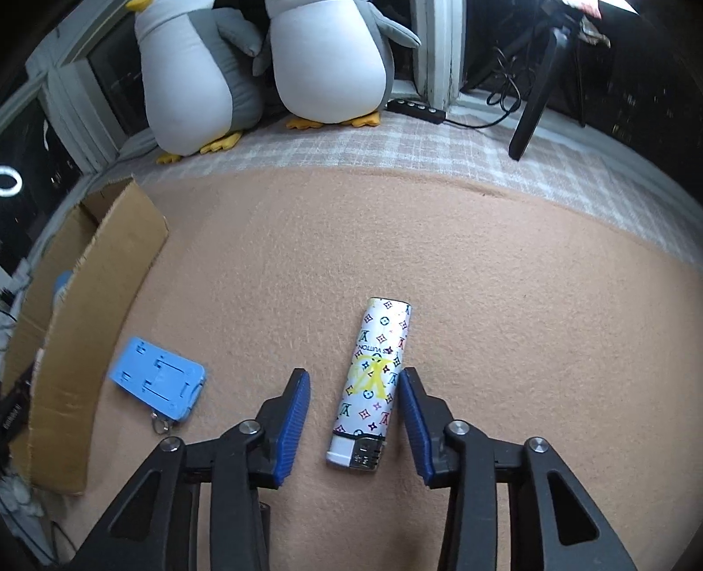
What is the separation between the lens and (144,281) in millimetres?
181

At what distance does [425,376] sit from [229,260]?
14.6cm

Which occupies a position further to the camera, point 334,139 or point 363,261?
point 334,139

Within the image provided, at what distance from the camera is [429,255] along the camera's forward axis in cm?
16.0

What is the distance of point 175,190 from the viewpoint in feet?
0.81

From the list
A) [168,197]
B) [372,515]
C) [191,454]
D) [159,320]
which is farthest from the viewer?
[168,197]

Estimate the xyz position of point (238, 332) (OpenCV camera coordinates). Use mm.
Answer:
(-66, 27, 147)

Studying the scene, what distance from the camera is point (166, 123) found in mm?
235

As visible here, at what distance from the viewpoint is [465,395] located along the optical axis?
0.12 m

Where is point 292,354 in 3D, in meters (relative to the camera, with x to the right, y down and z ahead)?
(-0.031, 0.036, 0.137)

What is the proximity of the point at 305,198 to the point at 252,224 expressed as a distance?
0.04m

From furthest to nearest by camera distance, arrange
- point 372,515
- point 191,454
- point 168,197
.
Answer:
point 168,197 → point 372,515 → point 191,454

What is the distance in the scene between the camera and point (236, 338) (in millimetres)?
146

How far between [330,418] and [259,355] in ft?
0.17

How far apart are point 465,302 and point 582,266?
0.10m

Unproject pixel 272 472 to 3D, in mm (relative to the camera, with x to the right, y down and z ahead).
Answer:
(-21, 49, 58)

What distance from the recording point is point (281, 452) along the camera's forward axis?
0.07 meters

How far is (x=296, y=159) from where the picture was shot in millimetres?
237

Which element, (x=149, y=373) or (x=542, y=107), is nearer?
(x=149, y=373)

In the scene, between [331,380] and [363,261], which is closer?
[331,380]

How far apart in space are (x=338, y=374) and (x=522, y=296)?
0.11 meters

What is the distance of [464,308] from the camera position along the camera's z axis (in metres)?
0.14

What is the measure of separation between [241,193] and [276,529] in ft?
0.80
